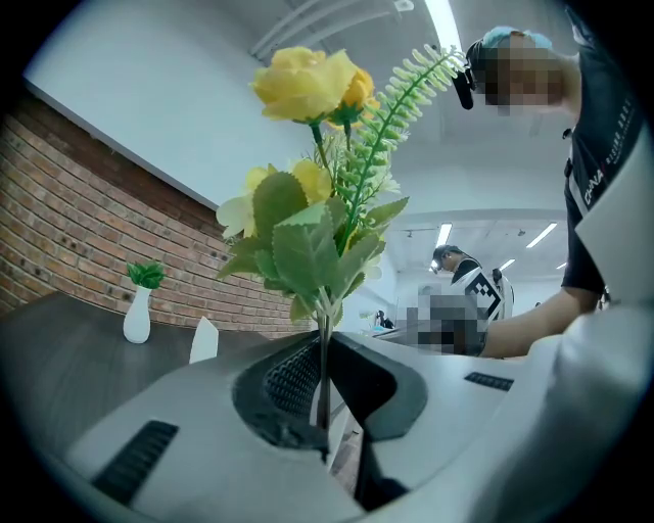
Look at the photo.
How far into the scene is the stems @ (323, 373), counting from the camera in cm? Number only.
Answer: 9
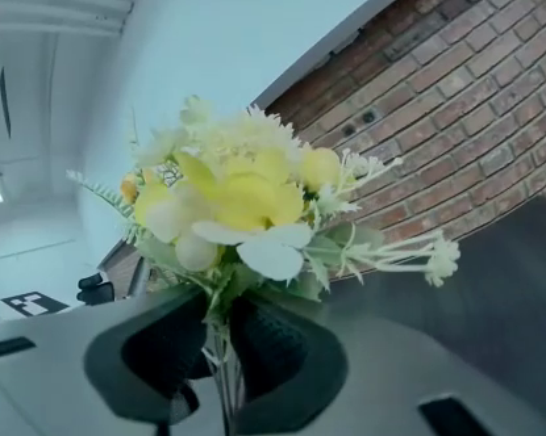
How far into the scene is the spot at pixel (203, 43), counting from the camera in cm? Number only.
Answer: 58
